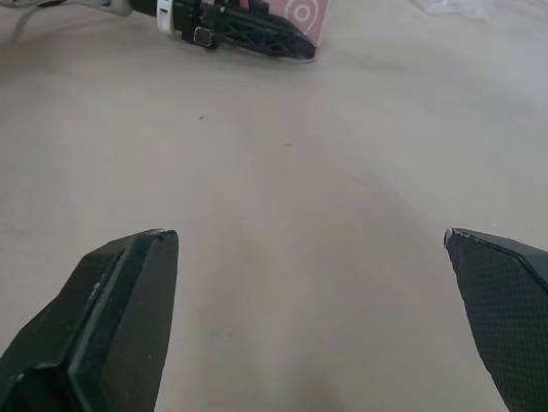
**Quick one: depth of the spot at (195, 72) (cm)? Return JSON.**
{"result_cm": 26.6}

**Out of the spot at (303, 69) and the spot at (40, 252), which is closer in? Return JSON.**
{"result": "spot at (40, 252)"}

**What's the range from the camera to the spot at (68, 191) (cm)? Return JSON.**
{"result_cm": 17.1}

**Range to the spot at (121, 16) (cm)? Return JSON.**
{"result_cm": 29.5}

